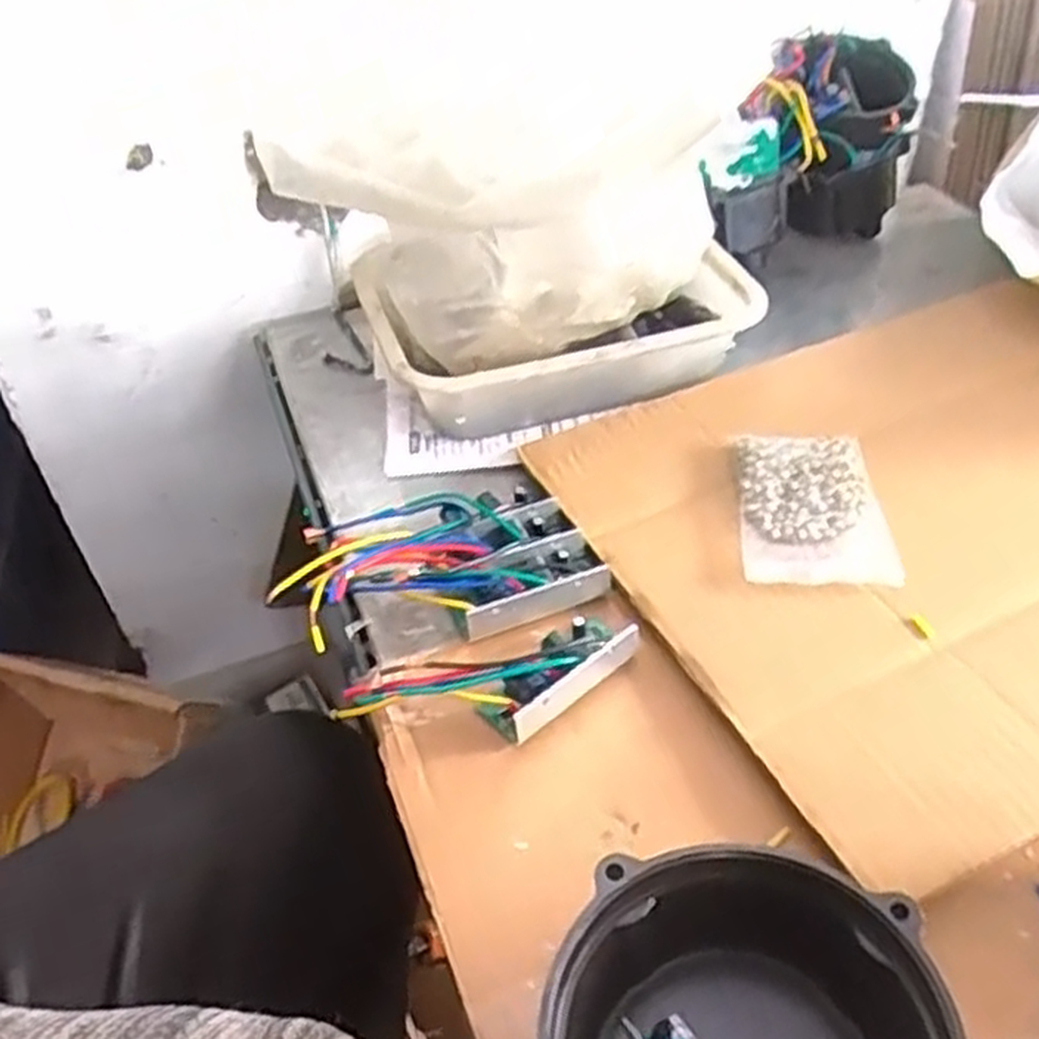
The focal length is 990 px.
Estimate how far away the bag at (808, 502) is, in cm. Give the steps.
Opposite edges: (740, 549), (897, 549)
True size ≈ 8.8 cm
Apparent size = 897 - 740 = 157 px
Distance from the camera = focal length * true size / apparent size = 990 * 8.8 / 157 = 55.5 cm
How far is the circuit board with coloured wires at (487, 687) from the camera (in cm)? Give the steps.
Opposite edges: (336, 713), (639, 633)
True size ≈ 15.3 cm
Apparent size = sqrt((639 - 336)^2 + (713 - 633)^2) = 313 px
Distance from the camera = focal length * true size / apparent size = 990 * 15.3 / 313 = 48.4 cm
